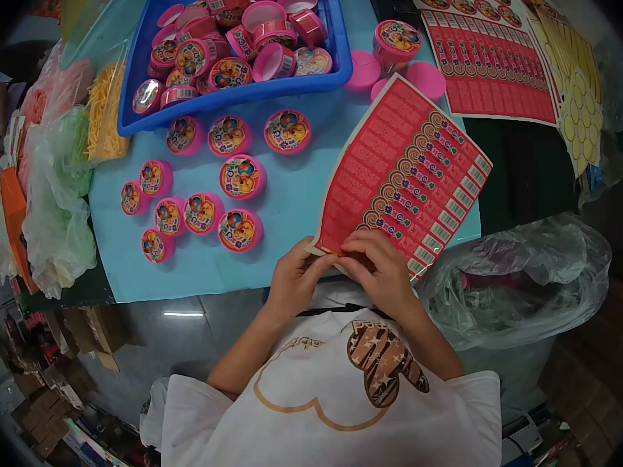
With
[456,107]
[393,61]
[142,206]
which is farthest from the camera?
[142,206]

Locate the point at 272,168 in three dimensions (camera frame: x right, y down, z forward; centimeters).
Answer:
(-5.6, -9.5, 33.5)

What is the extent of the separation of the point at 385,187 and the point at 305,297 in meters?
0.179

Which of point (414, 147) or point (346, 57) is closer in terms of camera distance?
point (346, 57)

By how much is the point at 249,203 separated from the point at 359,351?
10.00 inches

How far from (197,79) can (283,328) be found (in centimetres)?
39.1

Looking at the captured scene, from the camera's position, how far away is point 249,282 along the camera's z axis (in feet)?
1.236

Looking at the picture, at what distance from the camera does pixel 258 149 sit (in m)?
0.334

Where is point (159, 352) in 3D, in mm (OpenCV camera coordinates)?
(-1104, 849, 1305)

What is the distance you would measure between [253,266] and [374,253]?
0.198 m

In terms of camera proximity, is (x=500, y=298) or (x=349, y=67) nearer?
(x=349, y=67)

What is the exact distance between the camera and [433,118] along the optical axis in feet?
0.901

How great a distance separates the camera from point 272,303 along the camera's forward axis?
0.924 ft

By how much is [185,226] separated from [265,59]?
11.30 inches

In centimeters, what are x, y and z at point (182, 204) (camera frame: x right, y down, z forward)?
(-20.0, -4.6, 33.1)

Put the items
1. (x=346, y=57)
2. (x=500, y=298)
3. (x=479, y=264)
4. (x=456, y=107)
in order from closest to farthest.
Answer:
(x=346, y=57)
(x=456, y=107)
(x=479, y=264)
(x=500, y=298)

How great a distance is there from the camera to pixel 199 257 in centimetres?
37.1

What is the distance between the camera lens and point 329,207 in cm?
28.2

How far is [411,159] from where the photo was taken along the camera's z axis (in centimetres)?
29.9

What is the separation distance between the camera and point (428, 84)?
0.274 m

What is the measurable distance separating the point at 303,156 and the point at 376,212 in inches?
5.09

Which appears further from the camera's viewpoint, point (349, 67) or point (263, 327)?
point (263, 327)

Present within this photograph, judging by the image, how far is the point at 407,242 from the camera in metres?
0.331
